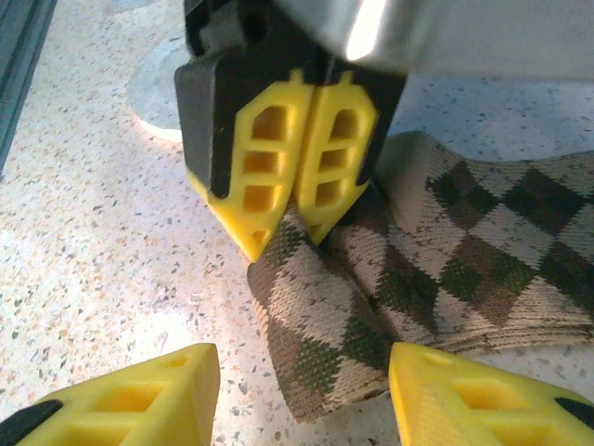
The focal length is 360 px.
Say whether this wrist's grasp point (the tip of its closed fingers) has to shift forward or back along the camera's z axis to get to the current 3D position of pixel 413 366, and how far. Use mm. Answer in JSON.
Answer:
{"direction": "back", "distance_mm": 17}

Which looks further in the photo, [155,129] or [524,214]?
[155,129]

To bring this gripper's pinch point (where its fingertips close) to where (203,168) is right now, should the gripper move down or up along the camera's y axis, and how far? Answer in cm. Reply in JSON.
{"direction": "up", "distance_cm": 5.1}

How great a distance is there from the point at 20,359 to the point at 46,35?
305mm

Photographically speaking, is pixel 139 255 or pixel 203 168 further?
pixel 139 255

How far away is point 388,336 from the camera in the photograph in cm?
11.3

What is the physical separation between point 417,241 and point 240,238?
0.068 meters

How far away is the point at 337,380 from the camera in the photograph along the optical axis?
9.5cm

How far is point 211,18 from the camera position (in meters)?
0.091

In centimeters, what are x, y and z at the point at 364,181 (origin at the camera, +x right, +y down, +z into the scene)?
(2.2, -1.5, 12.1)

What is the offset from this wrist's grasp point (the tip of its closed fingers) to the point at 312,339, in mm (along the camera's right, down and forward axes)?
(2, -4, 7)

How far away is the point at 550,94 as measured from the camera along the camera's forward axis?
0.601 ft

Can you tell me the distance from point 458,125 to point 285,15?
13.2cm

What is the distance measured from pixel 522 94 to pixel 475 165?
69mm

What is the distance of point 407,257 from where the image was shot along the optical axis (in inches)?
5.36

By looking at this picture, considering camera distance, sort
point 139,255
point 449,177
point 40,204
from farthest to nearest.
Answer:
point 40,204, point 139,255, point 449,177

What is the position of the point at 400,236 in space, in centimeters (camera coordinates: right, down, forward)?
(3.9, 0.4, 14.0)

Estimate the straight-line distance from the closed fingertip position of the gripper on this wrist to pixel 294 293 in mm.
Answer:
21

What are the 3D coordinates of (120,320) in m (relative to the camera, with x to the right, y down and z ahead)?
(-0.078, 0.041, 0.158)

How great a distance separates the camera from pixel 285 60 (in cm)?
8.5

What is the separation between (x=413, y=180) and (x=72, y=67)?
0.285m

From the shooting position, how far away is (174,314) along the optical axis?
15.5 centimetres

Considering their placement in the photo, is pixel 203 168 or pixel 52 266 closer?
pixel 203 168

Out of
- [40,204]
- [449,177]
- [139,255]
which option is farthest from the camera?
[40,204]

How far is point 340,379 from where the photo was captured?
95 millimetres

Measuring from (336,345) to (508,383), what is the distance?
0.042 metres

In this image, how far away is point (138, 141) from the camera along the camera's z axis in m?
0.221
